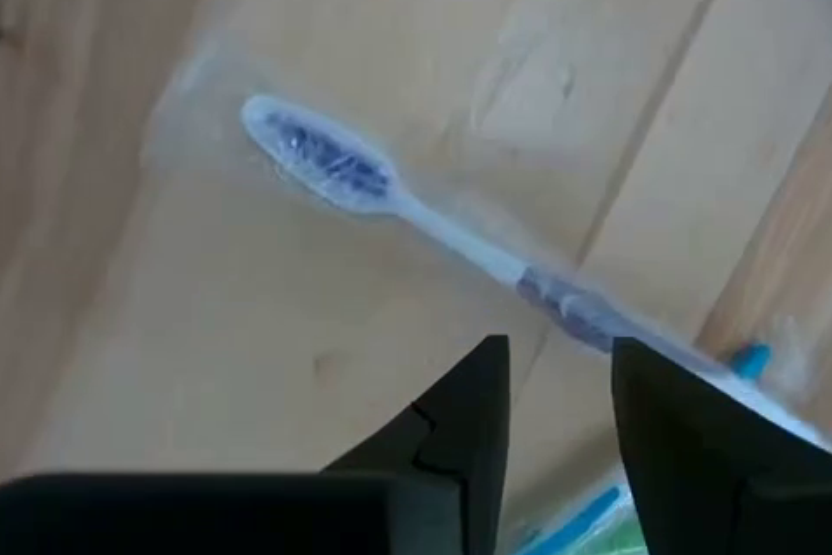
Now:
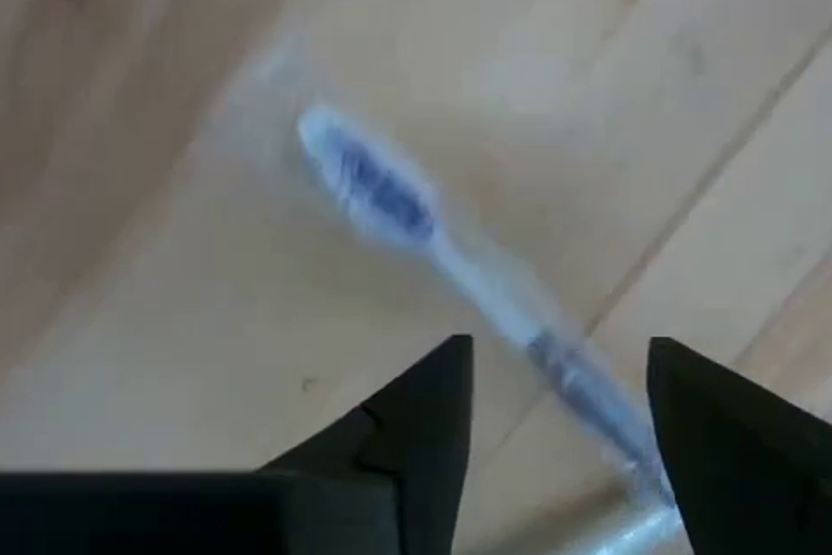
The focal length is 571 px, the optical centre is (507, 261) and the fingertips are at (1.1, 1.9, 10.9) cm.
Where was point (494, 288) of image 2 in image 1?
[471, 236]
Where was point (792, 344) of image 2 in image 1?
[796, 233]
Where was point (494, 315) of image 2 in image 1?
[477, 261]
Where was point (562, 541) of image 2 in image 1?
[600, 469]
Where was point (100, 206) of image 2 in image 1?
[86, 228]
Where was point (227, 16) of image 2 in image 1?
[152, 29]
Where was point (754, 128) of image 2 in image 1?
[700, 22]
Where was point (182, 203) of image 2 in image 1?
[157, 211]
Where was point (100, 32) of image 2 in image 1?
[43, 71]
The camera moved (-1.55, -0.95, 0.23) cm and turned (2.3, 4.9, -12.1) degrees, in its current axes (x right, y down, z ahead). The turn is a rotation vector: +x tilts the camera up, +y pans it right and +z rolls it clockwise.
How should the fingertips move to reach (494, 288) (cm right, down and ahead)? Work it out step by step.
Match in image 1: (471, 236)
Lens distortion: small
Corrected for the turn = (471, 236) rotated by (-2.3, -4.9, 12.1) degrees = (426, 246)
Shift in x = 426 - 494 = -68 px
Pixels from centre = 426 - 507 = -81 px
Depth = (focal length * move right - pixels from centre * move ahead) / shift = (571 * (-1.55) - (-81) * 0.23) / (-68) = (-885.05 - (-18.63)) / (-68) = -866.42 / (-68) = 12.7 cm
Right of the camera = (x - centre x) * depth / focal length = (494 - 507) * 12.7 / 571 = -0.3 cm
Down from the camera = (y - centre y) * depth / focal length = (288 - 261) * 12.7 / 571 = 0.6 cm
Offset = (right, down, depth) - fingertips = (-0.3, 0.6, 12.7) - (1.1, 1.9, 10.9) = (-1.4, -1.3, 1.8) cm
Between the fingers? no
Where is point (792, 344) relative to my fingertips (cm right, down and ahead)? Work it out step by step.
Match in image 1: (796, 233)
Lens distortion: small
Corrected for the turn = (796, 233) rotated by (-2.3, -4.9, 12.1) degrees = (735, 310)
Shift in x = 735 - 792 = -57 px
Pixels from centre = 735 - 507 = 228 px
Depth = (focal length * move right - pixels from centre * move ahead) / shift = (571 * (-1.55) - 228 * 0.23) / (-57) = (-885.05 - 52.44) / (-57) = -937.49 / (-57) = 16.4 cm
Right of the camera = (x - centre x) * depth / focal length = (792 - 507) * 16.4 / 571 = 8.2 cm
Down from the camera = (y - centre y) * depth / focal length = (344 - 261) * 16.4 / 571 = 2.4 cm
Offset = (right, down, depth) - fingertips = (8.2, 2.4, 16.4) - (1.1, 1.9, 10.9) = (7.1, 0.5, 5.5) cm
Between the fingers? no
